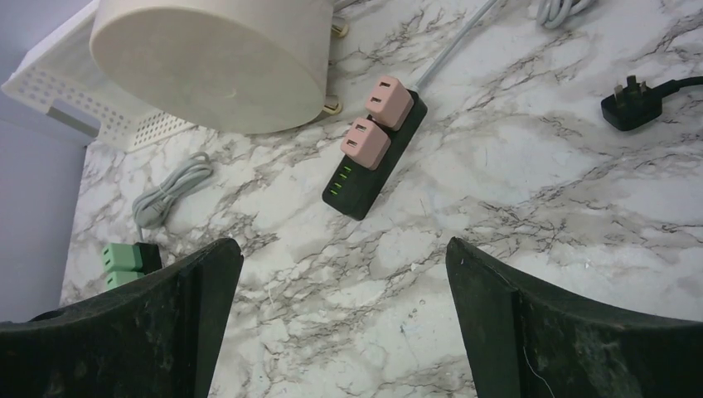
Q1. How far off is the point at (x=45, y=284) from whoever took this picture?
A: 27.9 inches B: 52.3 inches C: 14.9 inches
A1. A

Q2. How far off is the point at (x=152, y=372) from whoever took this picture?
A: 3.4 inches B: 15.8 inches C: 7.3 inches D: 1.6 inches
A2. A

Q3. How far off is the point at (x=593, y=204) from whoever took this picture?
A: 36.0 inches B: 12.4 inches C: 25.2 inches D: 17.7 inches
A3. B

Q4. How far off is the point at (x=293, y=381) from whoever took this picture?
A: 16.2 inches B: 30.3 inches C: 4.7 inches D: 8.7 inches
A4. A

